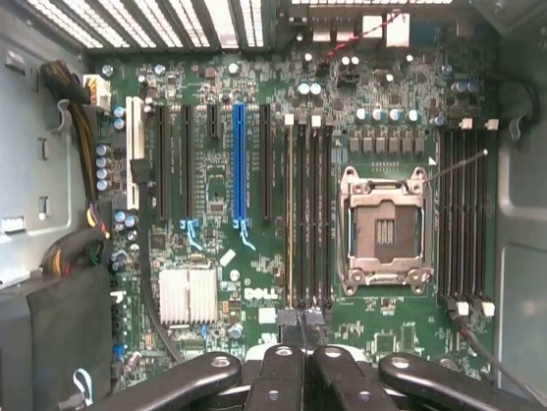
[request] Camera distance of the spot at (497, 149)?
[reply] 315 mm
[request] For this image, determine the depth of the spot at (464, 134).
[reply] 311 mm
[request] Q: distance between the spot at (464, 134) and the spot at (327, 24)?
[reply] 141 mm
[request] Please give distance of the spot at (464, 403) from the spot at (332, 250).
[reply] 232 mm
[request] Report the depth value at the spot at (327, 24).
[reply] 295 mm
